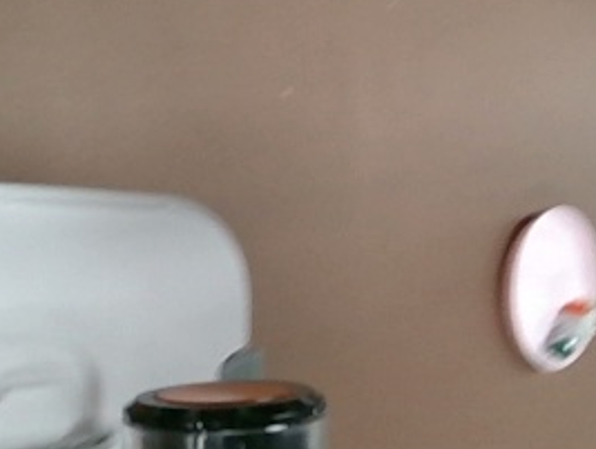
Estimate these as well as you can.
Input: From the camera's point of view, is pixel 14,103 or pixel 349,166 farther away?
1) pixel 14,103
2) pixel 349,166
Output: 2)
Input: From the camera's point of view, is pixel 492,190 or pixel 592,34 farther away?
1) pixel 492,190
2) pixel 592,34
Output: 2)
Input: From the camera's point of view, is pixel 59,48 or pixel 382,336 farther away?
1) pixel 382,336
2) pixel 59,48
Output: 1)
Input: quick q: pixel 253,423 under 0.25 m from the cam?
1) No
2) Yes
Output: 2)
